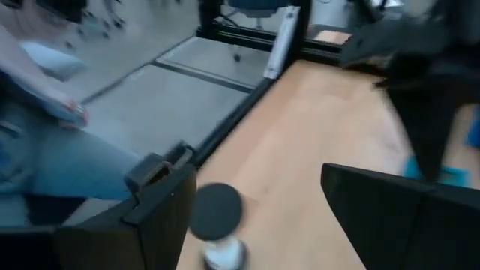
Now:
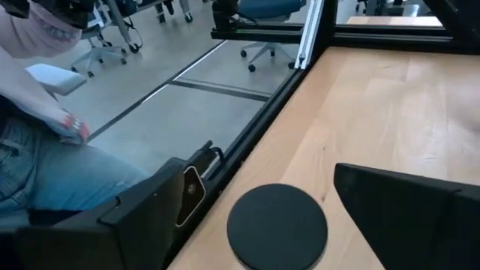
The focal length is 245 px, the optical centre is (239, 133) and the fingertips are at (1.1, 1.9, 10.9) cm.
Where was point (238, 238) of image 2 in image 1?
[198, 224]
